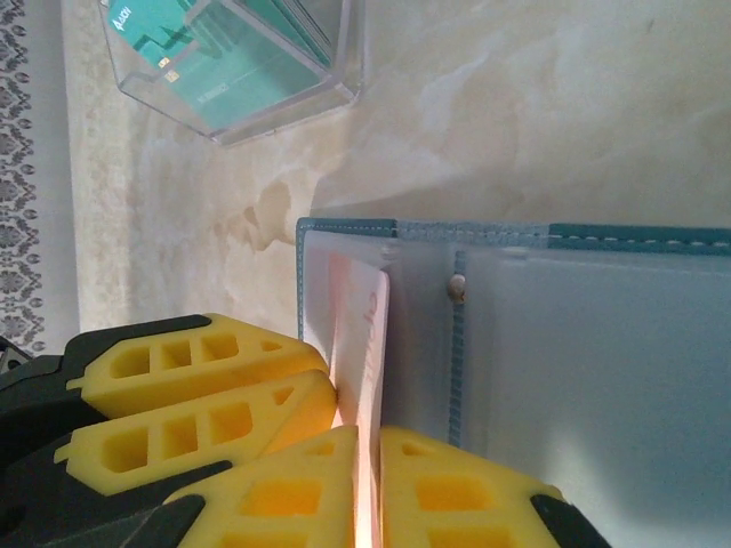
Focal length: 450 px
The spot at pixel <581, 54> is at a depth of 88 millimeters.
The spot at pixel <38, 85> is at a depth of 595 millimeters.
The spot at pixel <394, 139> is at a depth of 129 millimeters.
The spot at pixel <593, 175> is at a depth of 88 millimeters.
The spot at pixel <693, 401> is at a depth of 71 millimeters.
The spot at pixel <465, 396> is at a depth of 108 millimeters.
